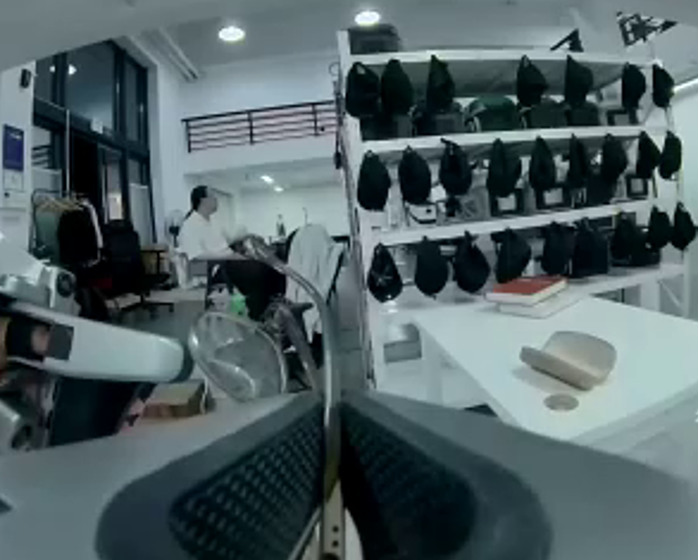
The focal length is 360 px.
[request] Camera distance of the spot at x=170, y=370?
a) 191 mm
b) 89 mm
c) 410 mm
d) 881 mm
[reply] a) 191 mm
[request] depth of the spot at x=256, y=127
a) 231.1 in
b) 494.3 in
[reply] a) 231.1 in
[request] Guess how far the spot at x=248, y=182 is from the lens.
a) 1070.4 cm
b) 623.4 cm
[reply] b) 623.4 cm
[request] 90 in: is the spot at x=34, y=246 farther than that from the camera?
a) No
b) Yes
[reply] b) Yes
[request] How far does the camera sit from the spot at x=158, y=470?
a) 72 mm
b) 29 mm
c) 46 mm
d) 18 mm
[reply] a) 72 mm
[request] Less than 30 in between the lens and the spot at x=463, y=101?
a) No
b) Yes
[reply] a) No
